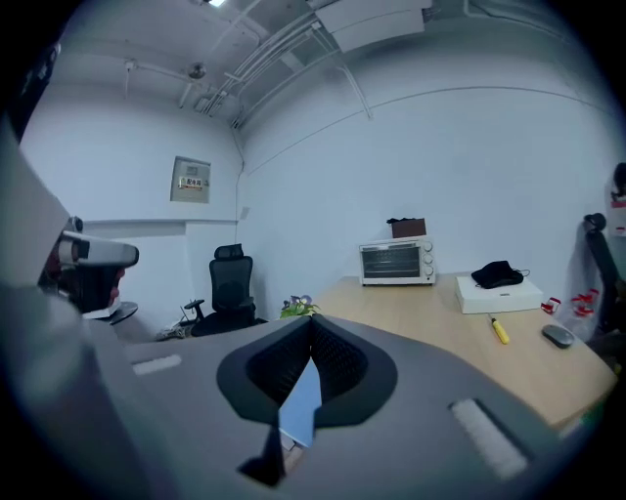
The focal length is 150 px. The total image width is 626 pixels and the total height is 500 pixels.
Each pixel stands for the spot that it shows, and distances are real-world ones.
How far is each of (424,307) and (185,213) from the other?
6.908 ft

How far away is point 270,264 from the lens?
1.667 metres

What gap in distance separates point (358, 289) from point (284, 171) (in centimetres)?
135.9

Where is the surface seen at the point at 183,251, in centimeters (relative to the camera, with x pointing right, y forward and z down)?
(-144.9, 135.3, 6.4)

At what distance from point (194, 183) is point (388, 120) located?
205.3cm

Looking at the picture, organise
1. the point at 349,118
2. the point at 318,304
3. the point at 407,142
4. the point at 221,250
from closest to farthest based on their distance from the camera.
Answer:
the point at 318,304 < the point at 407,142 < the point at 349,118 < the point at 221,250

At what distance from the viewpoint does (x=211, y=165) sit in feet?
5.045

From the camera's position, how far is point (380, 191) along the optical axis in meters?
0.980

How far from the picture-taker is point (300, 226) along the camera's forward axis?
1.395 metres

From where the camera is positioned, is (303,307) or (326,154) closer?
(303,307)

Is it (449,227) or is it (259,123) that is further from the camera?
(259,123)

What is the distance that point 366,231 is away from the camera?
1066mm

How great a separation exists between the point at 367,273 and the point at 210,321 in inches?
55.10

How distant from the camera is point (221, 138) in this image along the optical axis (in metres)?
1.605

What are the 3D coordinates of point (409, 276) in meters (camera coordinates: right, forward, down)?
(0.517, 0.702, 0.167)

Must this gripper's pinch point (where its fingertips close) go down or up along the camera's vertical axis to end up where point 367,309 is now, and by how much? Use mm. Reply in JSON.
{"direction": "down", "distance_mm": 212}

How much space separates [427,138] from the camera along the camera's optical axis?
0.740 m

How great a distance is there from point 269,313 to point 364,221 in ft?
5.188

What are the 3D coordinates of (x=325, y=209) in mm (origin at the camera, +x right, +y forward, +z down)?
(107, 1239, -311)

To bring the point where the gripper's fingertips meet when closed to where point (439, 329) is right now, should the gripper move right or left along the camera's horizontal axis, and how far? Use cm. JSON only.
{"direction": "right", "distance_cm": 38.6}

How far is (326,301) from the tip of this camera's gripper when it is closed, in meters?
0.665

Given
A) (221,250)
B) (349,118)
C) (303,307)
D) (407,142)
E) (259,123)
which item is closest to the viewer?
(303,307)

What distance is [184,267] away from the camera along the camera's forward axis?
4.416 ft

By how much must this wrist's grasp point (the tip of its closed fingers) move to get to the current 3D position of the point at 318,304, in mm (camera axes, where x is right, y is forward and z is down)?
(35, 594, 235)

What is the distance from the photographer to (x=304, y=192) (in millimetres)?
1345

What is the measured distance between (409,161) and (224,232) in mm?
2024
